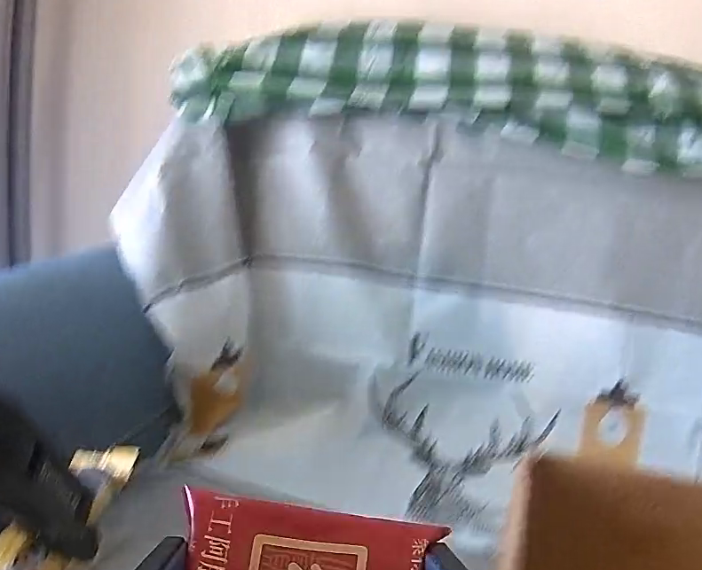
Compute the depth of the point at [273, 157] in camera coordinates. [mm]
696 mm
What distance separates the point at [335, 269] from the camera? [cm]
66.8 cm
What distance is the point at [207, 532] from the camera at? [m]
0.120 m
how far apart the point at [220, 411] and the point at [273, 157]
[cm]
27.2 cm
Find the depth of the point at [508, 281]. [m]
0.655 m
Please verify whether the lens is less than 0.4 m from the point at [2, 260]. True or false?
False
